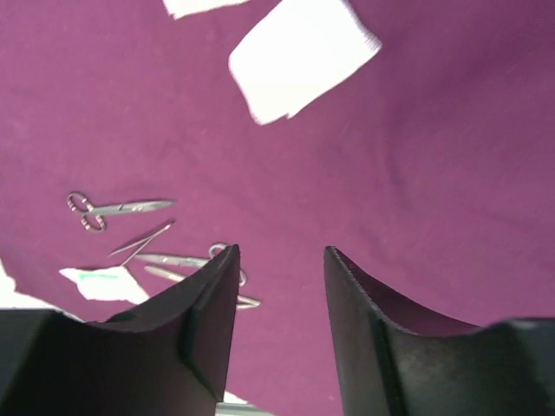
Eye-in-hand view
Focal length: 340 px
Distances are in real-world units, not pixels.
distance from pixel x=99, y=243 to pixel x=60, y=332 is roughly 15.2 inches
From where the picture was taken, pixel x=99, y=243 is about 14.8 inches away.
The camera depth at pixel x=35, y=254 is 17.6 inches.
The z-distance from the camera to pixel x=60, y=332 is 1.4 inches.
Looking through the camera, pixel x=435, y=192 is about 7.9 inches away.
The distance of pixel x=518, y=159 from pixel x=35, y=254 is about 20.9 inches.
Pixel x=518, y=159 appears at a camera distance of 6.9 inches.
